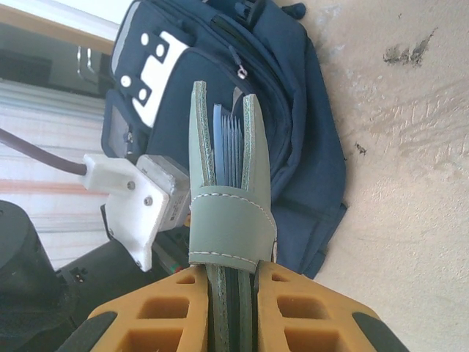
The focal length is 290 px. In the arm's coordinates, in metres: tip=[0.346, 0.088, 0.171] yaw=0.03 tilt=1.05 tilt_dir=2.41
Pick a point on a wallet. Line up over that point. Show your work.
Wallet: pixel (231, 220)
Where the gripper would land: (425, 250)
Error right in the picture ≈ 0.011 m, after correcting for the viewing angle (in raw pixels, the point is left of the landing spot)
Error up in the picture ≈ 0.019 m
Picture right, in the arm's axes = (cos(yaw), sin(yaw)) = (cos(0.03), sin(0.03)) = (1.000, 0.030)
Picture up, in the arm's axes = (-sin(yaw), cos(yaw)) = (-0.030, 1.000)
Move = error right × picture right + error up × picture up = 0.011 × (1.000, 0.030) + 0.019 × (-0.030, 1.000) = (0.010, 0.019) m
Target = tip + move = (0.346, 0.088) + (0.010, 0.019) = (0.356, 0.107) m
Length of the move = √(0.010² + 0.019²) = 0.021 m
Lined up to begin with (within 0.02 m)? 0.021 ≥ 0.02, so no
